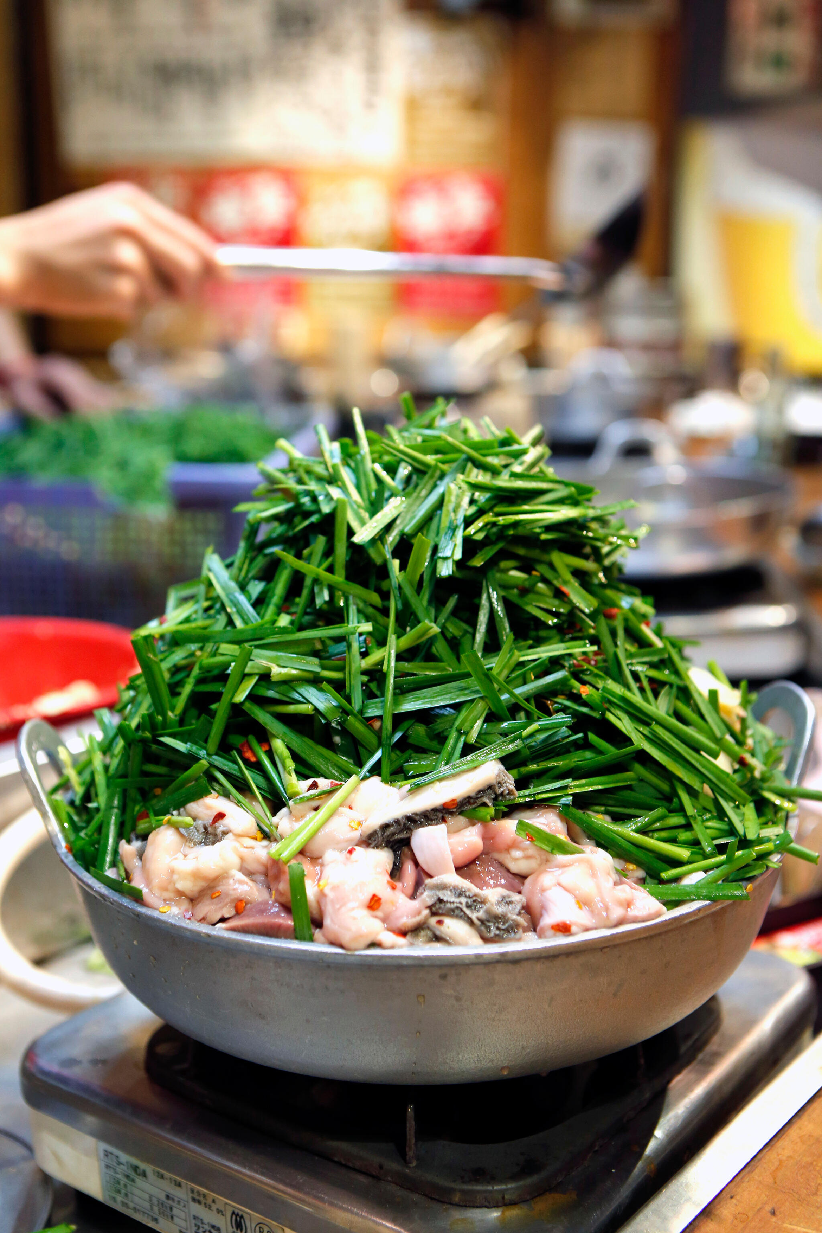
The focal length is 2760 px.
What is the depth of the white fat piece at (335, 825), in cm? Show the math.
Edge pixels: (280, 811), (394, 803)
Real size ≈ 4.5 cm
Apparent size = √((394 - 280)² + (811 - 803)²) = 114 px
Depth = focal length · real size / apparent size = 2760 · 4.5 / 114 = 108.9 cm
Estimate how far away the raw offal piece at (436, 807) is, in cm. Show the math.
Edge pixels: (360, 838), (512, 777)
Real size ≈ 6.3 cm
Apparent size = √((512 - 360)² + (838 - 777)²) = 164 px
Depth = focal length · real size / apparent size = 2760 · 6.3 / 164 = 106.0 cm
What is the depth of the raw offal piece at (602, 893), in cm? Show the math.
Edge pixels: (535, 931), (665, 908)
Real size ≈ 4.9 cm
Apparent size = √((665 - 535)² + (931 - 908)²) = 132 px
Depth = focal length · real size / apparent size = 2760 · 4.9 / 132 = 102.5 cm
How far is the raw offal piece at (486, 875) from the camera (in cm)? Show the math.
Edge pixels: (472, 861), (520, 893)
Real size ≈ 2.3 cm
Apparent size = √((520 - 472)² + (893 - 861)²) = 58 px
Depth = focal length · real size / apparent size = 2760 · 2.3 / 58 = 109.4 cm
